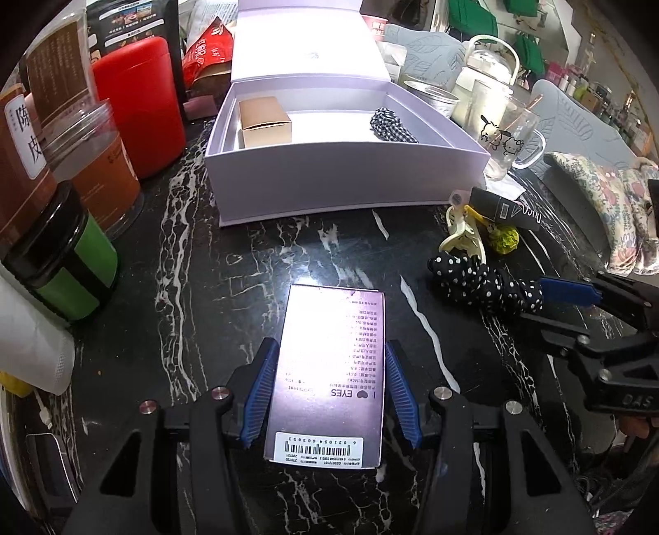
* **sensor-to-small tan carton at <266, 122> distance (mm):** 185
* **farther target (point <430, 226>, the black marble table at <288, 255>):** point <430, 226>
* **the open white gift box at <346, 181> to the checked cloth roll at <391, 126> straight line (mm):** 133
